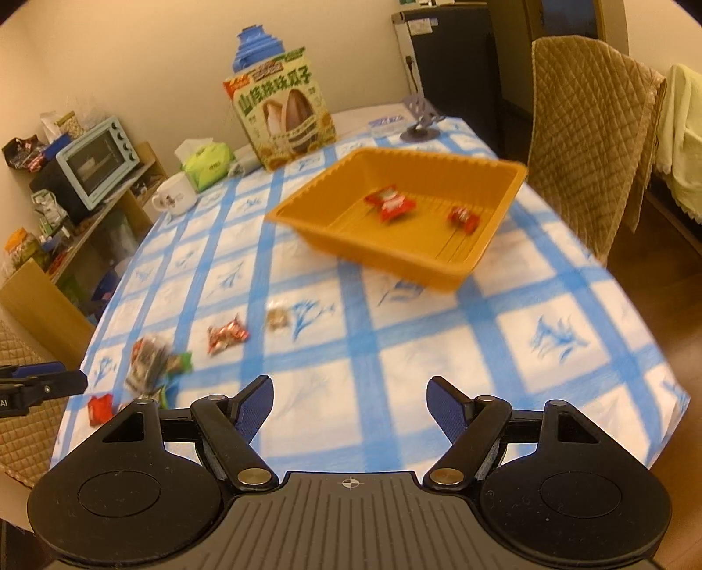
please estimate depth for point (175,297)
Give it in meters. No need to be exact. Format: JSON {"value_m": 0.47}
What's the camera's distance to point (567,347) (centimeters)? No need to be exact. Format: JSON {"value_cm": 25}
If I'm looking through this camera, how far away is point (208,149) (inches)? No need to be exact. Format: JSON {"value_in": 29}
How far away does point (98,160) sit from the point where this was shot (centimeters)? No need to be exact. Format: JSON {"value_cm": 101}
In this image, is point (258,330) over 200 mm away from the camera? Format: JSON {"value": true}
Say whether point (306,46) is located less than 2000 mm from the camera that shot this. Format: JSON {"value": true}
